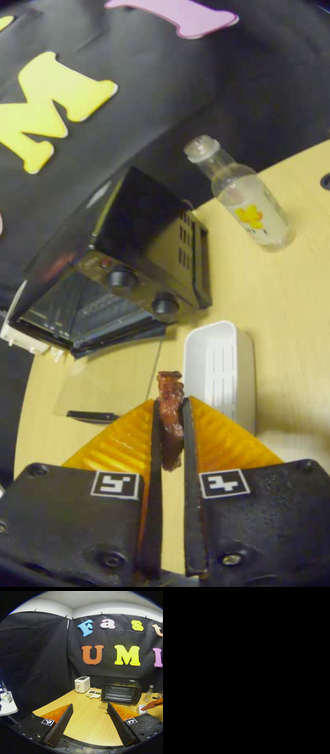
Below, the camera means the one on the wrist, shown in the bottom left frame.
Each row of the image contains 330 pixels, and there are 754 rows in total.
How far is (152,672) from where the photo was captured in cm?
56.8

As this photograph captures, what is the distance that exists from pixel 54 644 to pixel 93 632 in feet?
1.861

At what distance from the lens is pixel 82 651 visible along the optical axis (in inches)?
38.88

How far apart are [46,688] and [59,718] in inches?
36.30

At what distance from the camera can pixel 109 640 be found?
0.806m

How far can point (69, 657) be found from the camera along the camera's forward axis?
1023mm

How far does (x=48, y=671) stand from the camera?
0.878 meters

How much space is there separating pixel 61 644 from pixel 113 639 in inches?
27.92

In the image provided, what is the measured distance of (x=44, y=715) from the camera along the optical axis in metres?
0.087

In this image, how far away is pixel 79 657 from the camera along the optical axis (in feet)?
3.287

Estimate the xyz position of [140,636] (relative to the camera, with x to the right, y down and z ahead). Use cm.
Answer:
(73.7, -55.3, 58.1)

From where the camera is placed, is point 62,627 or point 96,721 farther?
point 62,627

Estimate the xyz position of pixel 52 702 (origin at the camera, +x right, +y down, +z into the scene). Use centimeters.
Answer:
(-27.3, 30.5, 56.8)

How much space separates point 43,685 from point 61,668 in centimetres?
37.4

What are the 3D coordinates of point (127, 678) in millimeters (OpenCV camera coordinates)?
(552, 75, 748)

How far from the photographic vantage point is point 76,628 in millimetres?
952

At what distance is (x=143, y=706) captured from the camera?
33.7 centimetres

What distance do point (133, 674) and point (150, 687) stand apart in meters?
0.340

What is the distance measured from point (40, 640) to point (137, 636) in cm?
122.9

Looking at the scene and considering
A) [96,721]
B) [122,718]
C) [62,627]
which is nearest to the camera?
[122,718]

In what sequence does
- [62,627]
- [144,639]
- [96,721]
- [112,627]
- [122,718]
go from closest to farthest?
1. [122,718]
2. [96,721]
3. [144,639]
4. [112,627]
5. [62,627]

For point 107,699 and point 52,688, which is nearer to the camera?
point 107,699

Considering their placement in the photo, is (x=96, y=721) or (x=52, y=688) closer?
(x=96, y=721)
